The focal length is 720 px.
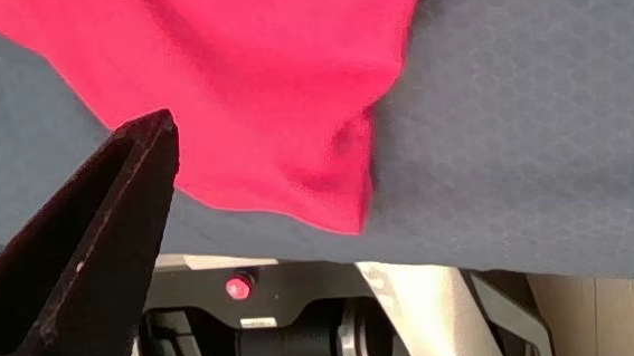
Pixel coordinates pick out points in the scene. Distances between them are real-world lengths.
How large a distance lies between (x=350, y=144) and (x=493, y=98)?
0.177 ft

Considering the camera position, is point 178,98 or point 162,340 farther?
point 162,340

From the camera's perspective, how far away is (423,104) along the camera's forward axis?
10.13 inches

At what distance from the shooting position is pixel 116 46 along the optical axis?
0.26 meters

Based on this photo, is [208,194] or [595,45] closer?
[595,45]

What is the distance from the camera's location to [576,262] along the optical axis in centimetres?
28.7

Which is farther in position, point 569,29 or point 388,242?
point 388,242

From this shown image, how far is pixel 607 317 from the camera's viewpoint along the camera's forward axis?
35.72 inches

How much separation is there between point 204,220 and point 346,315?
1.643ft

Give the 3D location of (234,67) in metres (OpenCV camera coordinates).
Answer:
(-0.028, -0.038, 0.251)

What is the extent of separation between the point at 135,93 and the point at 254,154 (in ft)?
0.16

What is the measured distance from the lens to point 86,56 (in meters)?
0.27

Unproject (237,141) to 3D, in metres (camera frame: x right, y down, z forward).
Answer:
(-0.028, -0.013, 0.260)

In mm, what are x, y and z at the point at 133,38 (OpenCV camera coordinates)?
(-63, -49, 256)

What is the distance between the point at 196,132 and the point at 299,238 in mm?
79

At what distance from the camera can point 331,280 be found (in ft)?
2.41

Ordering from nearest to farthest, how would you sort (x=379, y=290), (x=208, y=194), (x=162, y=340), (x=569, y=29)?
(x=569, y=29) < (x=208, y=194) < (x=379, y=290) < (x=162, y=340)

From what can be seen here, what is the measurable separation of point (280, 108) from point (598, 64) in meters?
0.11

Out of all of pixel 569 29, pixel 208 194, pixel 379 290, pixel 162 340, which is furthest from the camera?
pixel 162 340

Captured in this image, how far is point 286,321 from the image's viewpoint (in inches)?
30.38

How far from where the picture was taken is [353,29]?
0.23 metres

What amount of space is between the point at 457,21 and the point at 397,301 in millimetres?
512

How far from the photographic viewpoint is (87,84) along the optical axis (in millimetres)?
275
